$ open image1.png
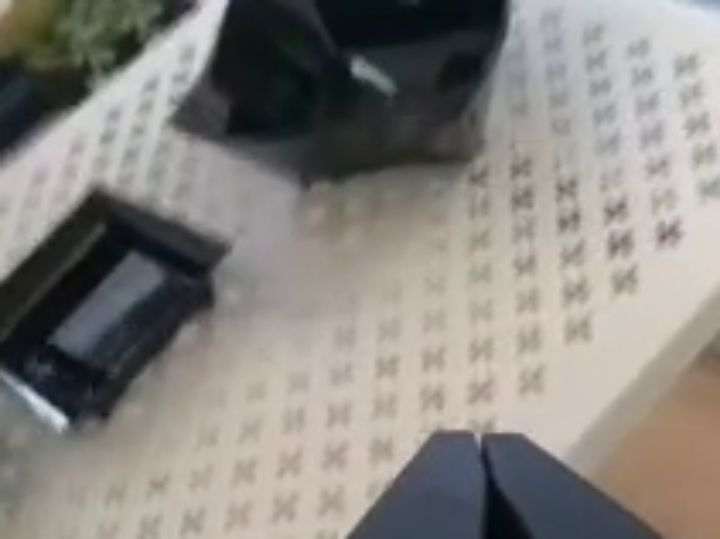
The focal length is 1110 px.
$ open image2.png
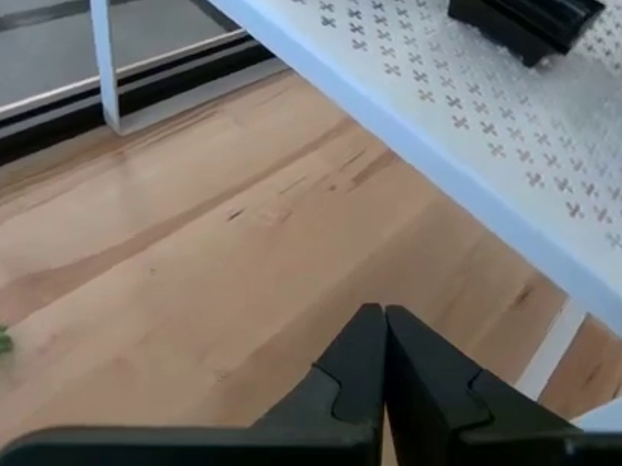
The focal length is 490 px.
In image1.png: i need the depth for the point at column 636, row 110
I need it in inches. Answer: 11.2 inches
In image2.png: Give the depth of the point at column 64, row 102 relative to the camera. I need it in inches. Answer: 12.5 inches
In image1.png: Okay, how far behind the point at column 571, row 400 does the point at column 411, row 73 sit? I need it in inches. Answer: 3.8 inches
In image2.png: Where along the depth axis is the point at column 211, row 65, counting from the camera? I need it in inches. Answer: 14.8 inches
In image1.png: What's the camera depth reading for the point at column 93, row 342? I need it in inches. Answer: 11.5 inches
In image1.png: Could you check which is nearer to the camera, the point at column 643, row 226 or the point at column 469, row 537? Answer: The point at column 469, row 537
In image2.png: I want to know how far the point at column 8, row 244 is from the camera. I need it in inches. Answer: 10.6 inches
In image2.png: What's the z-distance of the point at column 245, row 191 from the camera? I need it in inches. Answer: 12.9 inches
